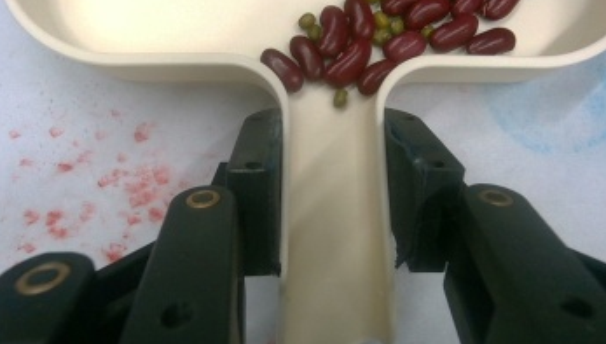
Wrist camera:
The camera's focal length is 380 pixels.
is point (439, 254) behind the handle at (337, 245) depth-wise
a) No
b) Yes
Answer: a
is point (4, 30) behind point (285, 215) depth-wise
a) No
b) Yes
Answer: b
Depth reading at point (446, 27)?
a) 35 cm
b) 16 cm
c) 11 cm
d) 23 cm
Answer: c
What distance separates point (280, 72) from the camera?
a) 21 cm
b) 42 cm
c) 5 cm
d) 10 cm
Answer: d
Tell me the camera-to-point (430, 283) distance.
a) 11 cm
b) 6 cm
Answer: a
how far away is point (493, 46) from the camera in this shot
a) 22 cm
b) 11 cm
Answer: b
